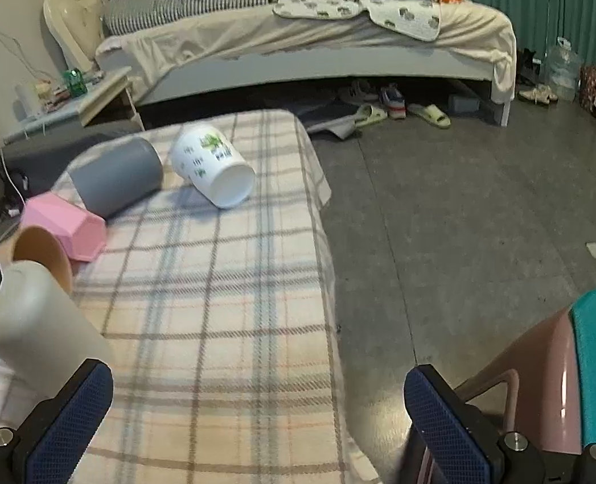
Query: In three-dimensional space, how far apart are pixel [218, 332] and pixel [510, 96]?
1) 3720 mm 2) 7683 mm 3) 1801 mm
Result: 3) 1801 mm
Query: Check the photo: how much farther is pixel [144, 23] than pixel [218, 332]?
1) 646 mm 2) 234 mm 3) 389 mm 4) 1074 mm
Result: 4) 1074 mm
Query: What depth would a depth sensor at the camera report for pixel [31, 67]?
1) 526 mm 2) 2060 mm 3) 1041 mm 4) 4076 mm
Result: 3) 1041 mm
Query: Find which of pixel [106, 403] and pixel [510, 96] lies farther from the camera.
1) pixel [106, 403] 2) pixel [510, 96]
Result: 2) pixel [510, 96]
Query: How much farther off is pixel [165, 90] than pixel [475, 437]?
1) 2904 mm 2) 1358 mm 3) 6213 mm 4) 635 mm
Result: 2) 1358 mm
